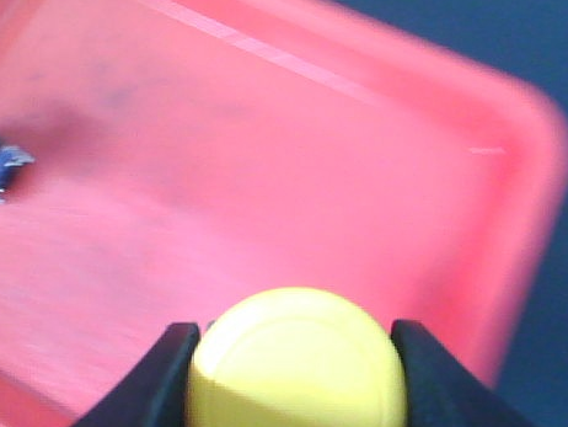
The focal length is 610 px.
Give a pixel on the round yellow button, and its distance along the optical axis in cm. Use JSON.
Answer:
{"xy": [298, 420], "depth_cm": 10.6}

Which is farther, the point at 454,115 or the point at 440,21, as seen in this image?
the point at 440,21

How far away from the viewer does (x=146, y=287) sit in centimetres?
31.3

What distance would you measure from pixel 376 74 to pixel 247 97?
0.239 feet

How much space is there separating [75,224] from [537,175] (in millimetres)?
235

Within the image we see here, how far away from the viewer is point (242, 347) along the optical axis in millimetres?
110

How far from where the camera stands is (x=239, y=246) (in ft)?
1.041

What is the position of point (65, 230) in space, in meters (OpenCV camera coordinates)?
(-0.115, 0.009, 0.324)

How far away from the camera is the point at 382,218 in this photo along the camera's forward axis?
0.319m

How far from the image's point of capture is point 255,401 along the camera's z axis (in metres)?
0.107

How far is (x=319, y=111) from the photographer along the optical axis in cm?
33.9

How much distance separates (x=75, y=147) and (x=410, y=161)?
183 millimetres

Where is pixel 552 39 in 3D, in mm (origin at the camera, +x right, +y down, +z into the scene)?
(154, -99, 349)

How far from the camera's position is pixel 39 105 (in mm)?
348

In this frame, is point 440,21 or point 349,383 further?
point 440,21

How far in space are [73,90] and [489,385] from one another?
0.896 feet

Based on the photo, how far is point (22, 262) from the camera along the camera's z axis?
0.321 meters

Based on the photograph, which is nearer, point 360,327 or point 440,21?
point 360,327
